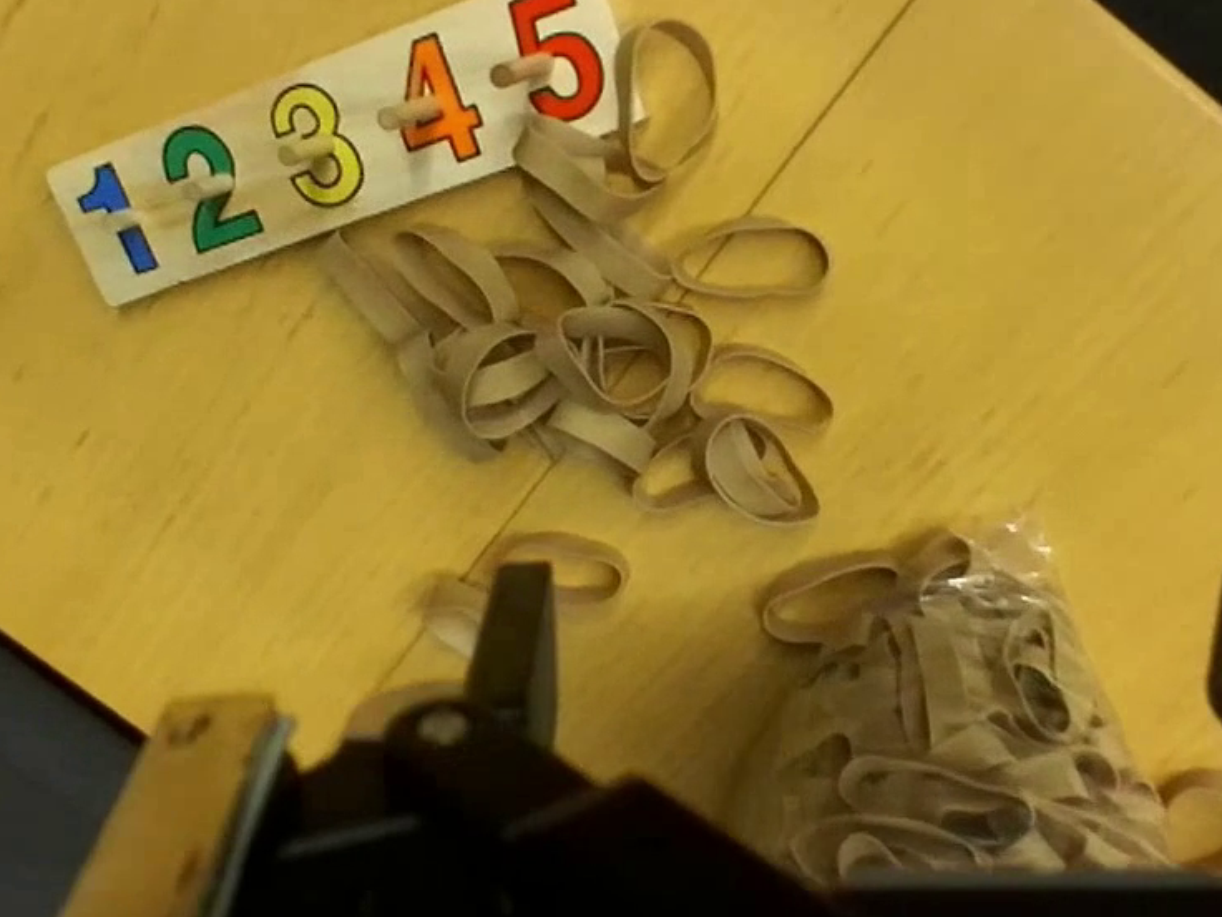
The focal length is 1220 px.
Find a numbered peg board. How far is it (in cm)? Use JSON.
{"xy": [281, 165], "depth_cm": 42.0}
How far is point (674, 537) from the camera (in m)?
0.46
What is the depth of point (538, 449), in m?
0.45
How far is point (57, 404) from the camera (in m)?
0.48
